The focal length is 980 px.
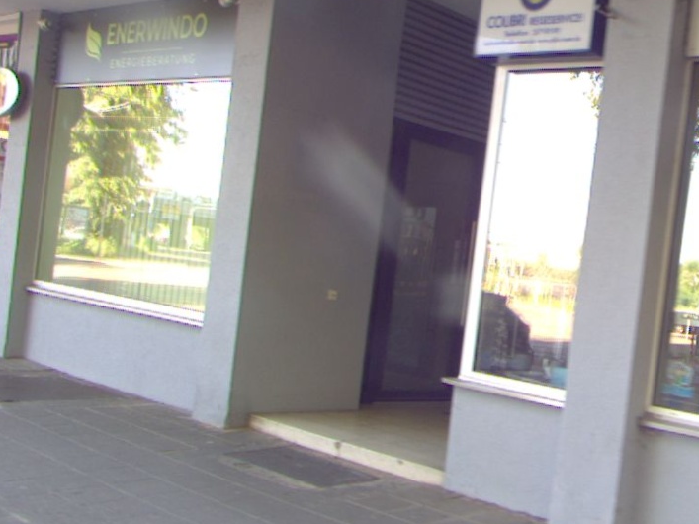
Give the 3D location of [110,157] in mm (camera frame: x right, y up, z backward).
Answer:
(-2251, 968, -10452)

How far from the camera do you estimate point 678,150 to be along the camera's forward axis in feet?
16.1

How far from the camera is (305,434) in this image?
697 cm

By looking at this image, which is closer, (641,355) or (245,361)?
(641,355)

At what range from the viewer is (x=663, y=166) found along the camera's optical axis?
483 cm

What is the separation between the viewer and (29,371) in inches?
376

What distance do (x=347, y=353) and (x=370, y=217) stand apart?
107 cm

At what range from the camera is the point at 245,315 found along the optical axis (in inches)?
291

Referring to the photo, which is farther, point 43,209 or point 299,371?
point 43,209

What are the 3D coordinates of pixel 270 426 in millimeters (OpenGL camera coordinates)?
(-541, -1137, -7262)

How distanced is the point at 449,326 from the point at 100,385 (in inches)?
120

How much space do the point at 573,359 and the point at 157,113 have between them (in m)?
5.66

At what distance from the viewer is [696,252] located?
4.81 m

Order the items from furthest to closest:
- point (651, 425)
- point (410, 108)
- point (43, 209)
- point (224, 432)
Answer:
1. point (43, 209)
2. point (410, 108)
3. point (224, 432)
4. point (651, 425)

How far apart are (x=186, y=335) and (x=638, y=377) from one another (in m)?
4.28

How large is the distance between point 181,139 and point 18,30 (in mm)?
2069

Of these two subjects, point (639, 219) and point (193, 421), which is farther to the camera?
point (193, 421)

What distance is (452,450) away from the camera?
6.72 meters

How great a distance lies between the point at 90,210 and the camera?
1052cm

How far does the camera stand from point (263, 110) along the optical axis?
7.39 m

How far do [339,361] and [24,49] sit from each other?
177 inches

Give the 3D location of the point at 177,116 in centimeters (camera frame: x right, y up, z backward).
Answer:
(-150, 127, -960)

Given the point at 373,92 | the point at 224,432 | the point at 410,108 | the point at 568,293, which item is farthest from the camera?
the point at 410,108
